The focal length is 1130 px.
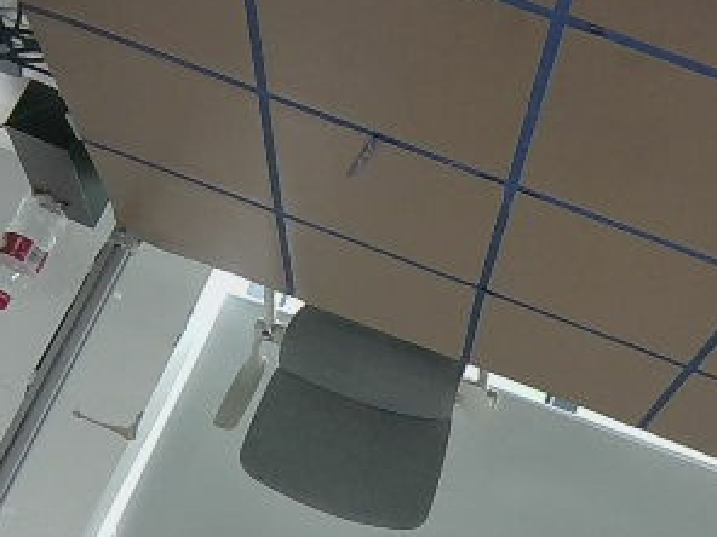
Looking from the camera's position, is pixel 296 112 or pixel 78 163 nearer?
pixel 296 112

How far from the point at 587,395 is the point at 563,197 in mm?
459

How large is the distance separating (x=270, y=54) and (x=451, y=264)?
33.2cm

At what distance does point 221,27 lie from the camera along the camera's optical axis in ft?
3.200

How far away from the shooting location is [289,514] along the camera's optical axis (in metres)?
2.394

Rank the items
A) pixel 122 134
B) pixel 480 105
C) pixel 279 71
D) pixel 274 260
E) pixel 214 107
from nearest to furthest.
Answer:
pixel 480 105 → pixel 279 71 → pixel 214 107 → pixel 122 134 → pixel 274 260

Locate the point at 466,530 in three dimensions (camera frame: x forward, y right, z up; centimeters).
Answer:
(235.2, 22.9, -55.9)

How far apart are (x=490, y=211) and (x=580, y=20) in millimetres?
310

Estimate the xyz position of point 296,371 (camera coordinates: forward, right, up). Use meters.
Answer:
(2.328, -0.128, -0.213)

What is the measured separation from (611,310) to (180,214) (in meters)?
0.537

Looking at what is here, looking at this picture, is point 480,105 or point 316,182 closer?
point 480,105

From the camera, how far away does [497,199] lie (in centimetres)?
104.4

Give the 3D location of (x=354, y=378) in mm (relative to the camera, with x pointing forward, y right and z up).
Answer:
(2282, -8, -224)

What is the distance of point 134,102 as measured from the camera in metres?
1.164

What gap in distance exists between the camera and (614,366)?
1.270 m

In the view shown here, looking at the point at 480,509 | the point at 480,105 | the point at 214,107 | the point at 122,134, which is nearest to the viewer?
the point at 480,105

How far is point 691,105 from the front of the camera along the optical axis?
0.812 metres

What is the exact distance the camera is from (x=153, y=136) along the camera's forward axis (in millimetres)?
1215

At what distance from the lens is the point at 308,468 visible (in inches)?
90.34

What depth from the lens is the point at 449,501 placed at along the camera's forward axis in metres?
2.374

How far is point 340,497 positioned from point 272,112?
4.403 ft

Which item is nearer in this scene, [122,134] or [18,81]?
[122,134]

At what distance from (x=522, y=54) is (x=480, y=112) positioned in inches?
3.63
